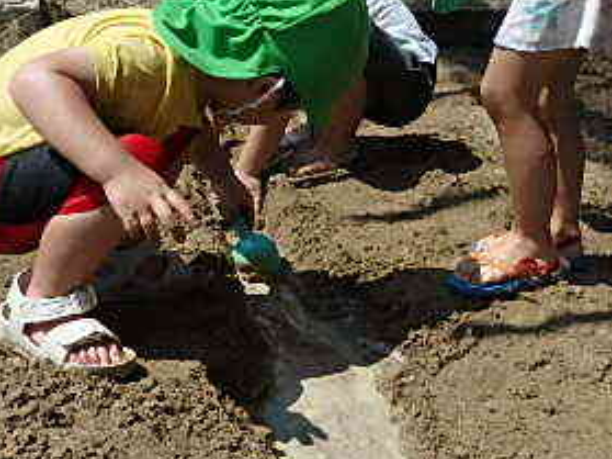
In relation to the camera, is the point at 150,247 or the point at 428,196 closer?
the point at 150,247

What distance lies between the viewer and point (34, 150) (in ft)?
7.81

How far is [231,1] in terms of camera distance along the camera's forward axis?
2.28m

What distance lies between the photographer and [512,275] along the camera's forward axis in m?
2.85

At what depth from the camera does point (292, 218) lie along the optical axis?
3.46 metres

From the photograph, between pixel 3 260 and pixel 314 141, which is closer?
pixel 3 260

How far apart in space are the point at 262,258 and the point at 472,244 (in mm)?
633

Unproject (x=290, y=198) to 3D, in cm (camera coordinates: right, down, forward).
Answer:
(-5, -9, 359)

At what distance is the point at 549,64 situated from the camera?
2.69 meters

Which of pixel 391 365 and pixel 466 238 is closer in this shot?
pixel 391 365

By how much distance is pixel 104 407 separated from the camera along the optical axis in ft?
7.47

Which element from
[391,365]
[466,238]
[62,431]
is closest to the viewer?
[62,431]

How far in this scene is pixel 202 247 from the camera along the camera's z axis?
3124 mm

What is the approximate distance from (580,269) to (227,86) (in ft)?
3.77

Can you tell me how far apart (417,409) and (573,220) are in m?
0.78

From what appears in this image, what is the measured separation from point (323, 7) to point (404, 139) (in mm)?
1782

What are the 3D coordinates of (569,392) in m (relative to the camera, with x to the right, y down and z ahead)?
(0.57, 0.35, 2.50)

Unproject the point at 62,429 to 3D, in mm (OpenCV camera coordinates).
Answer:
(-463, 380, 2206)

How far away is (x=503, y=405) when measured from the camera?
8.17 feet

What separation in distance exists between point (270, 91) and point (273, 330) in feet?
2.57

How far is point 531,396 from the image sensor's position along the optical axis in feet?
8.22

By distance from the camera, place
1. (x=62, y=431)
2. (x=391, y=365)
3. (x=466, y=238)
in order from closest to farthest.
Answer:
(x=62, y=431) < (x=391, y=365) < (x=466, y=238)

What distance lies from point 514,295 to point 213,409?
0.88 m
